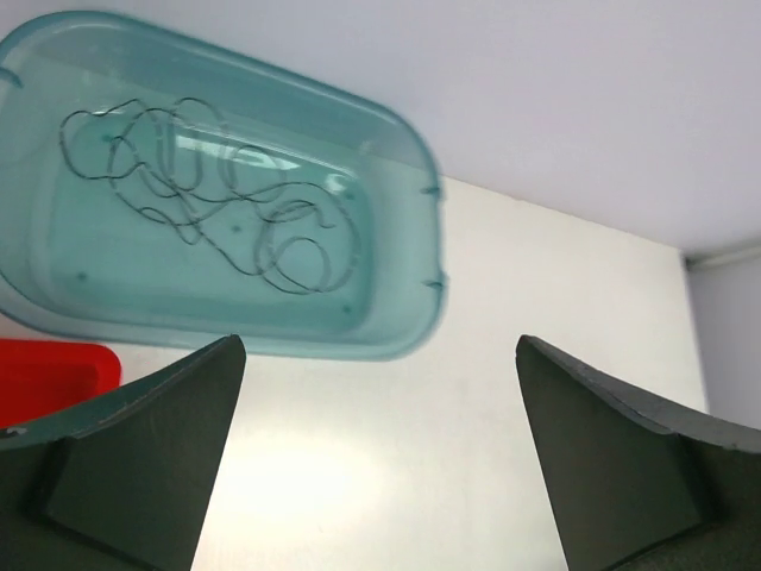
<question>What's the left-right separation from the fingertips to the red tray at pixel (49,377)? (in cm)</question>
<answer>Left 22.5 centimeters.</answer>
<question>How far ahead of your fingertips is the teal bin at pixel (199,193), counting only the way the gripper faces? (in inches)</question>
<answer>10.6 inches.</answer>
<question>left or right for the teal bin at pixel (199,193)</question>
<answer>Left.</answer>
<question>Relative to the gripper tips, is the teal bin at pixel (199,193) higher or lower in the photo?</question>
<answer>Higher.</answer>
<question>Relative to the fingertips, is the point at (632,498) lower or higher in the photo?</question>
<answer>Lower.</answer>
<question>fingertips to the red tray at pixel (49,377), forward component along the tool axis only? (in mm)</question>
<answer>72 millimeters.</answer>
